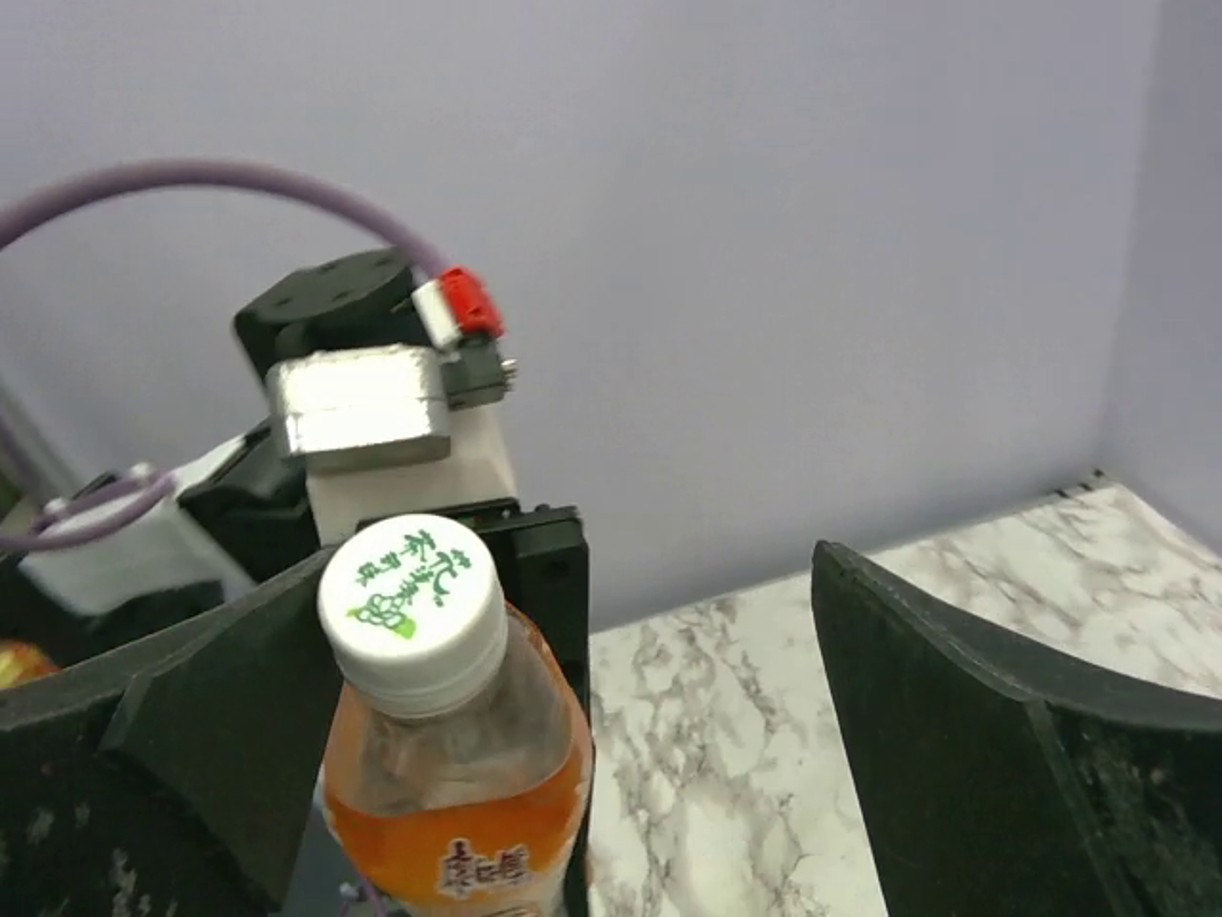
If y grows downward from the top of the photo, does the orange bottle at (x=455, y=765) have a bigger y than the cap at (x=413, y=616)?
Yes
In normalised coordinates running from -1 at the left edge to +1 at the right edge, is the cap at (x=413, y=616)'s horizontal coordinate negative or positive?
Negative
